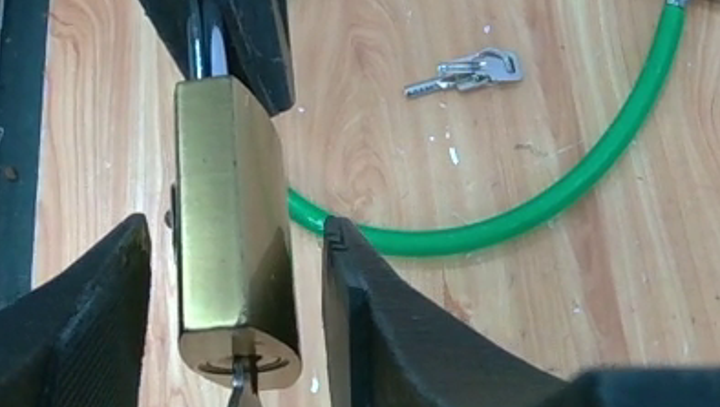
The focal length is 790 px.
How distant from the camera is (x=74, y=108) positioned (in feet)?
1.318

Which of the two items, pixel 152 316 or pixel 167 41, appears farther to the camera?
pixel 152 316

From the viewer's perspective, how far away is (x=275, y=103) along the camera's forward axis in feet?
0.511

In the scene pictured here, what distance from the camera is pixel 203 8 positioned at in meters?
0.135

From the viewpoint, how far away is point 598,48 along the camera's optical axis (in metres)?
0.397

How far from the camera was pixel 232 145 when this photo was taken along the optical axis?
0.373ft

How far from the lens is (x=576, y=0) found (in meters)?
0.405

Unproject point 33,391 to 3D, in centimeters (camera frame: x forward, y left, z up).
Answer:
(7.3, 3.1, -1.8)

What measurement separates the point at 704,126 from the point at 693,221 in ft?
0.153

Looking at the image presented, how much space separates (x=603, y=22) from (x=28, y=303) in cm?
35.9

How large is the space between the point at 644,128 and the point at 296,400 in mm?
204

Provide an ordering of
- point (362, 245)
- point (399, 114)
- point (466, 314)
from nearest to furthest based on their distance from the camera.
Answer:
point (362, 245)
point (466, 314)
point (399, 114)

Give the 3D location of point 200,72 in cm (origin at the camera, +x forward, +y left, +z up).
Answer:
(13.4, 2.8, 2.3)

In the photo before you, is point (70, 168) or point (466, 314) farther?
point (70, 168)

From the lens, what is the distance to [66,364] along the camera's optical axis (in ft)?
0.274

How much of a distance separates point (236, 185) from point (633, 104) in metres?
0.303

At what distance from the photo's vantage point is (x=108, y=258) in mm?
114
